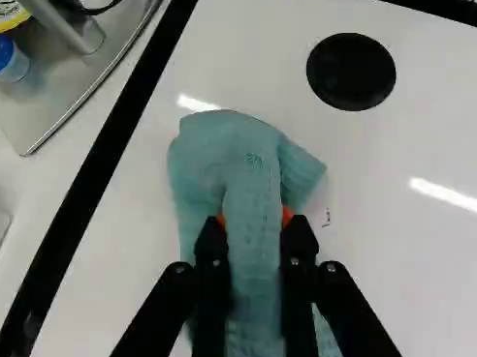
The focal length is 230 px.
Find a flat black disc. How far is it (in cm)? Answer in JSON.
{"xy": [350, 73], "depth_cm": 23.3}
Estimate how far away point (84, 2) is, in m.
0.304
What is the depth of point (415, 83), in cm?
22.8
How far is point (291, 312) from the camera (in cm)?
10.0
